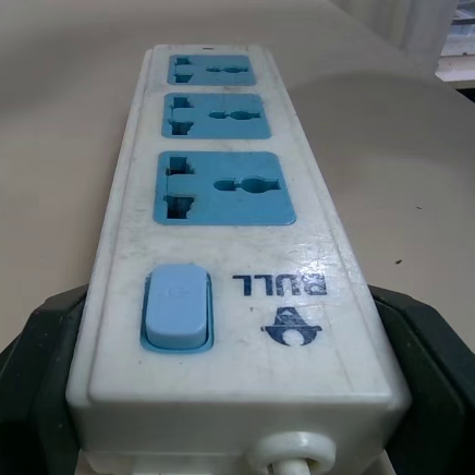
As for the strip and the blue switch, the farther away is the strip.
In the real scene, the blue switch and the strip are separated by 3 centimeters, point to point.
